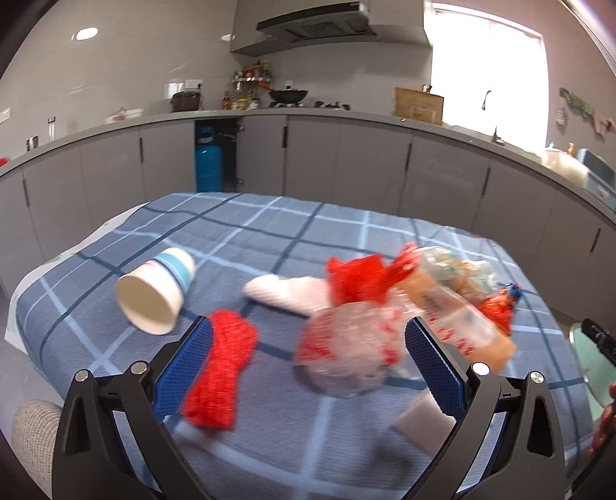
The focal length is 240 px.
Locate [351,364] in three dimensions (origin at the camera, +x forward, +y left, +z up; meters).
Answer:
(0.147, -0.029, -0.076)

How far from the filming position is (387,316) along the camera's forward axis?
152mm

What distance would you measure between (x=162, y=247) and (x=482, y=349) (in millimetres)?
447

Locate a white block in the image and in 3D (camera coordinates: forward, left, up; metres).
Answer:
(424,423), at (0.114, -0.077, -0.114)

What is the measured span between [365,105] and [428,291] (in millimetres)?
1828

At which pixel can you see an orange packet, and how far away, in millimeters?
(462, 327), 199 millimeters

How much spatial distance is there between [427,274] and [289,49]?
244.0 centimetres

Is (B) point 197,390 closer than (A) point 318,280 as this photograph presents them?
Yes

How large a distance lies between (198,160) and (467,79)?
2.079 meters

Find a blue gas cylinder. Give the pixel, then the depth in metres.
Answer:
[209,164], 1.618 metres

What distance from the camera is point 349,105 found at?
4.870 ft

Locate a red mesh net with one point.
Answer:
(221, 379)

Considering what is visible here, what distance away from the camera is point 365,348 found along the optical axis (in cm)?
14.6

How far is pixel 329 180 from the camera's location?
142.0 cm

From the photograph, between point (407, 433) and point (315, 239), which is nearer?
point (407, 433)

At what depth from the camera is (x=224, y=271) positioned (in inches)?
11.87

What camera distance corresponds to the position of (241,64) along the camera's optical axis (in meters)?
1.796

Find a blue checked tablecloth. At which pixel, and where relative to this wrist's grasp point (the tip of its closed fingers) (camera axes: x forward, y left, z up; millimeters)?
(270, 231), offset (279, 66, 72)

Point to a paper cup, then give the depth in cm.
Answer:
(154, 294), 18.1 cm

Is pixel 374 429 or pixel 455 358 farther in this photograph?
pixel 374 429

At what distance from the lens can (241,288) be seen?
0.907 ft

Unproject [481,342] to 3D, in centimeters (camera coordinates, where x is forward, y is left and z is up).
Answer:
(17.8, -17.2, -9.0)

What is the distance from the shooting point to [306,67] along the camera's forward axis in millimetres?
1669
